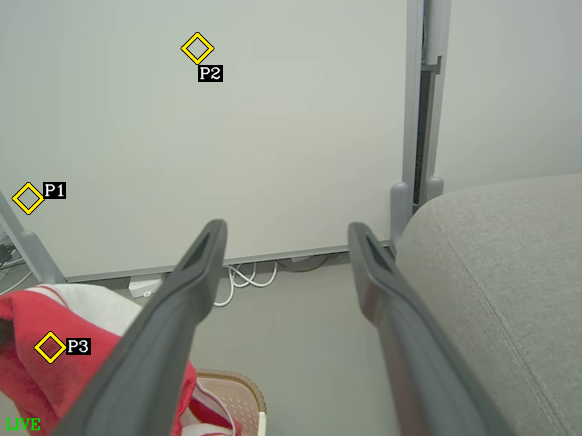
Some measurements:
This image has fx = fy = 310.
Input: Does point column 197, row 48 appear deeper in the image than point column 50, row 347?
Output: Yes
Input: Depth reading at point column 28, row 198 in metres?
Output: 0.724m
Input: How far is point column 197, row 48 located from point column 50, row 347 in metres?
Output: 0.555m
